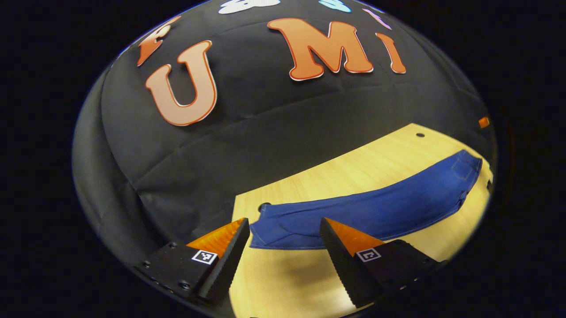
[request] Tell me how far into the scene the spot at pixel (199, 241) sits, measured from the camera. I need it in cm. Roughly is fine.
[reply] 8 cm
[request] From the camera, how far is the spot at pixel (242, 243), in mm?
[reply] 116 mm
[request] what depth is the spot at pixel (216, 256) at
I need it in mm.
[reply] 65 mm
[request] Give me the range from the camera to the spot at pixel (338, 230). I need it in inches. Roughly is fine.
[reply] 4 in
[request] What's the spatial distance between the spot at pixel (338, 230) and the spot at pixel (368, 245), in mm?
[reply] 37 mm
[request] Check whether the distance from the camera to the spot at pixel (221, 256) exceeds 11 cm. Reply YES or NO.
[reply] NO
